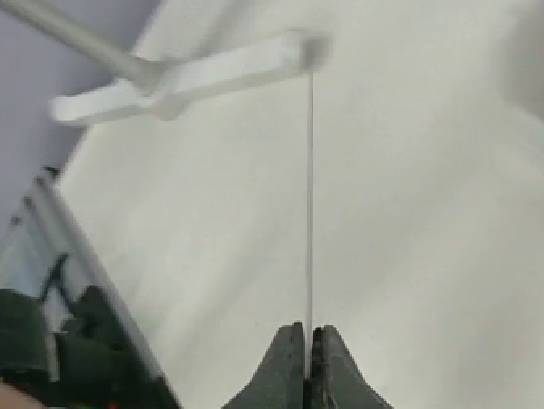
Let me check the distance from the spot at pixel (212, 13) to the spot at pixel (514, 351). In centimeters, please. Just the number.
45.0
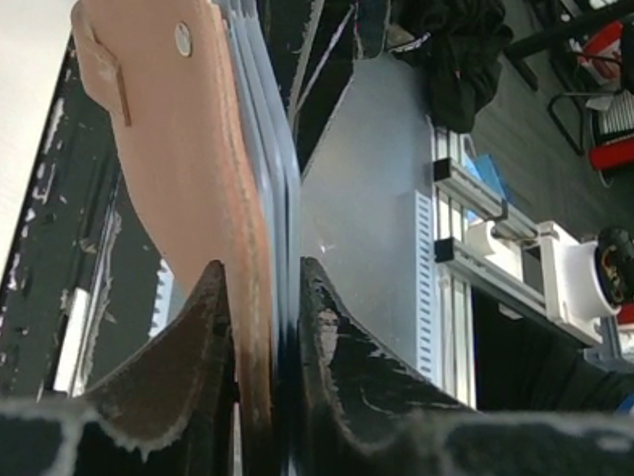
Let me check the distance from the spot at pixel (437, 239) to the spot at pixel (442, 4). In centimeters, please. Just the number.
29.6
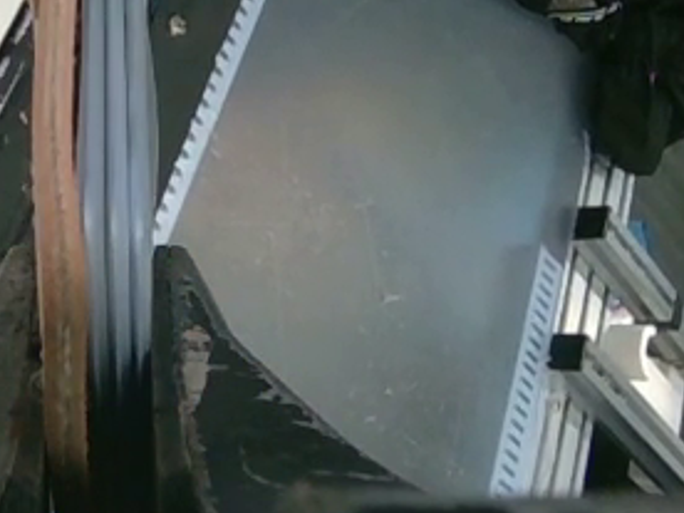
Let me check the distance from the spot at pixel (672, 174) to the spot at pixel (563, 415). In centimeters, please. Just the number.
272.3
